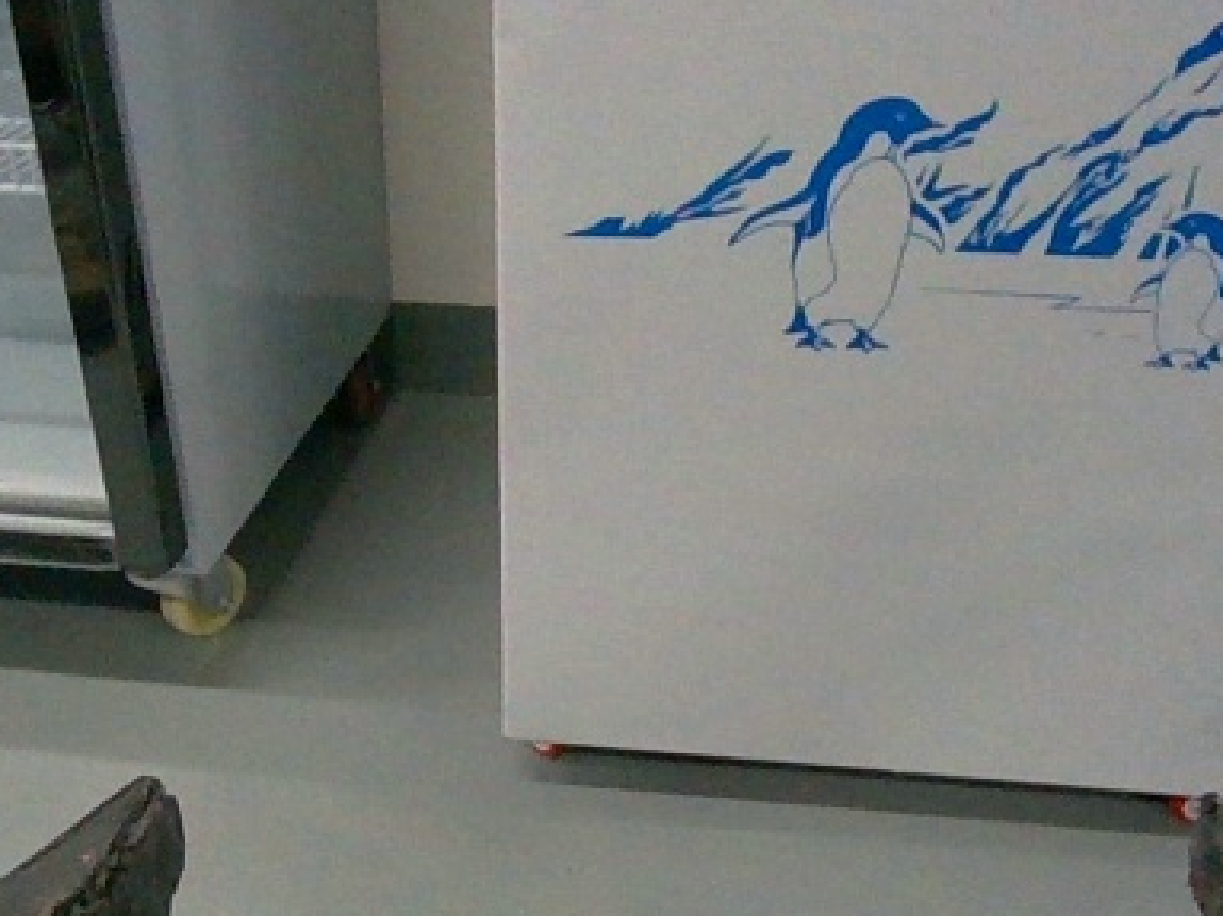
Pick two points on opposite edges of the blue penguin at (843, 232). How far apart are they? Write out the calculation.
Physical size ~ 11.8 cm
Edges: (786, 326), (919, 109)
Size in the image = sqrt((919 - 786)**2 + (326 - 109)**2) = 255 px
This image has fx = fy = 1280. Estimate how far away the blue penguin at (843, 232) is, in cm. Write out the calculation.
Depth = focal length * physical size / size in the image = 1280 * 11.8 / 255 = 59.2 cm
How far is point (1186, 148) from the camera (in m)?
0.59
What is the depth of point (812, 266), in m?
0.63
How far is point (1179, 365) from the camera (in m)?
0.63
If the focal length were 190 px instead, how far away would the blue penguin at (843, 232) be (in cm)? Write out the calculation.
Depth = focal length * physical size / size in the image = 190 * 11.8 / 255 = 8.8 cm
